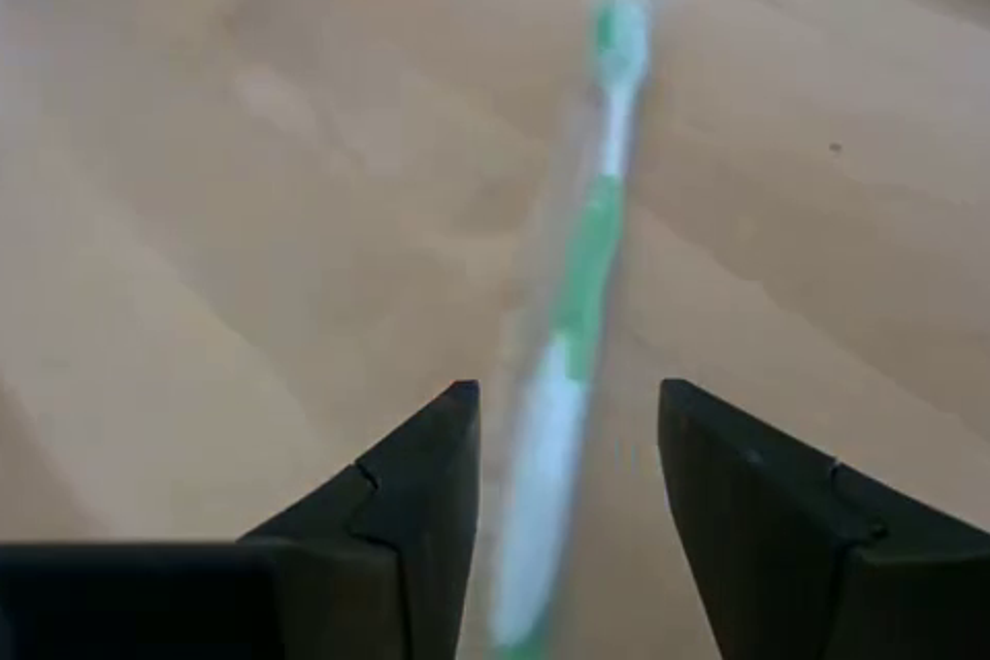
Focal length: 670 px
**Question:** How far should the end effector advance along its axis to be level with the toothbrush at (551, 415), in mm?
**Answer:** Approx. 33mm.

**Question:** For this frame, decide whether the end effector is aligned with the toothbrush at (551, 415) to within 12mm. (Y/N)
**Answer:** N

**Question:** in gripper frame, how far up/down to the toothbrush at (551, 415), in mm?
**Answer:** Down 22mm.

